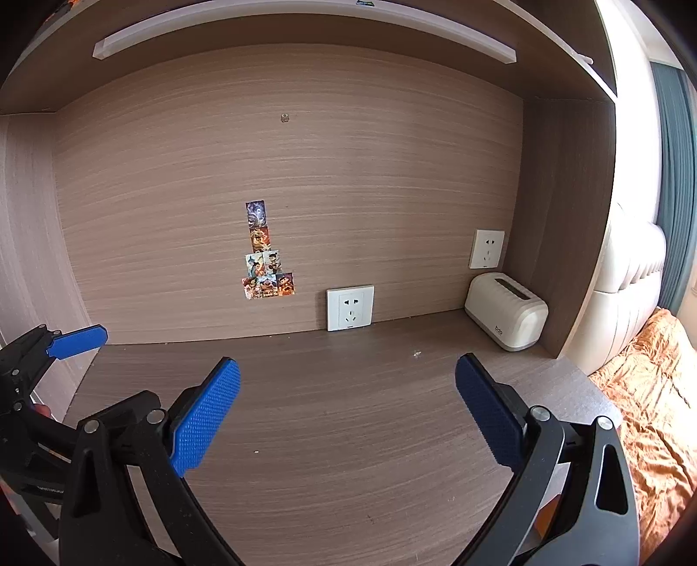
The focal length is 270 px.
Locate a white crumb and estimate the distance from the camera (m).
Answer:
[417,354], 0.441 m

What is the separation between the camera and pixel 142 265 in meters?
0.353

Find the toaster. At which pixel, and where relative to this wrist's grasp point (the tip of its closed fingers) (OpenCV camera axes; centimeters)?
(505, 311), offset (28.8, 1.1, 29.7)

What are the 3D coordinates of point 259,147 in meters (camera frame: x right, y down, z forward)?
(-0.126, -0.197, 0.330)

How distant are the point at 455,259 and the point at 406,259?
11.3 centimetres

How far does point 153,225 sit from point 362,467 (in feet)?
1.478

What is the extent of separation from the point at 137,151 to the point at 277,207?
25.3 centimetres

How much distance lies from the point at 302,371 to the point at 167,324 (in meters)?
0.271

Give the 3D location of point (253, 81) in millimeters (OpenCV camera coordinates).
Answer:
(-134, -291, 280)

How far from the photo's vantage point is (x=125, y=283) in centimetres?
35.4

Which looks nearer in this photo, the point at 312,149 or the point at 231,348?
the point at 312,149

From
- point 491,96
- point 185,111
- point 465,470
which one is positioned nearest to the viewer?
point 465,470

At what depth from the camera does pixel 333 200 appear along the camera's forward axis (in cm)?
39.5

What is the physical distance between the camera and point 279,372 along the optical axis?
1.296 feet

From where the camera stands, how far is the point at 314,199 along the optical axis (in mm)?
388

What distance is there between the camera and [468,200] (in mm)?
451

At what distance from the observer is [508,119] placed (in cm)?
38.7

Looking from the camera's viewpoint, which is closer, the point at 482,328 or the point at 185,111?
the point at 185,111

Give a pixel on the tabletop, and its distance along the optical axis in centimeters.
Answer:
(349, 436), 29.8 centimeters

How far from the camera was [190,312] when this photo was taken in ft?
1.366
